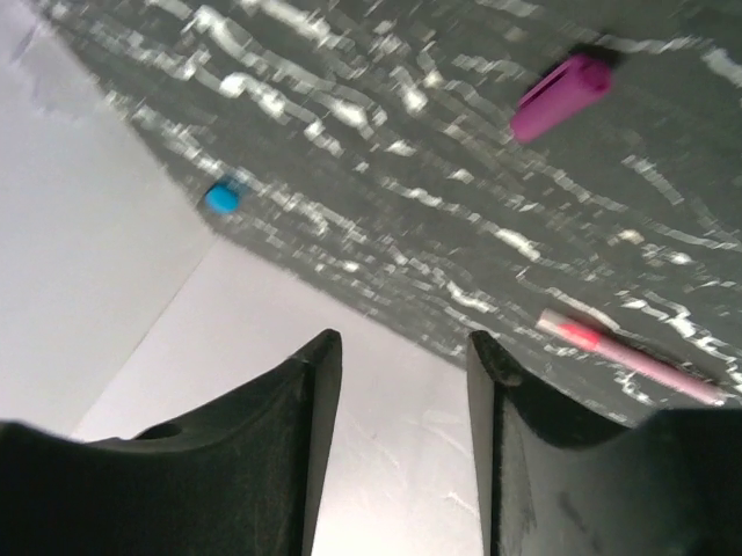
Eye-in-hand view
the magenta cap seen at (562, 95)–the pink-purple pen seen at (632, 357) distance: 21 centimetres
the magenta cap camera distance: 16 centimetres
